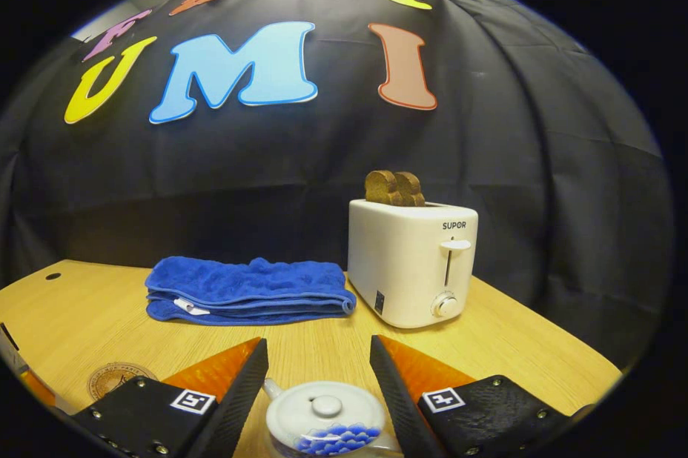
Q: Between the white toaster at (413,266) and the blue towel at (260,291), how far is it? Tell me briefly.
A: Straight line: 8.2 inches.
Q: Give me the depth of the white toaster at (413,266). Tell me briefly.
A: It's about 9.6 inches away.
